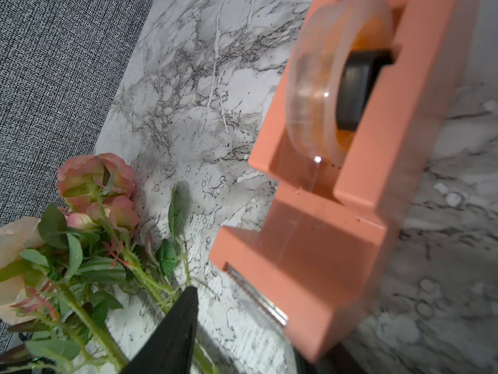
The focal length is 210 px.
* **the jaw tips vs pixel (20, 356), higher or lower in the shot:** higher
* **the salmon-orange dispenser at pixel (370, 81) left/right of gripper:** right
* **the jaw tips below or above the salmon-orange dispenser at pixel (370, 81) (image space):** below
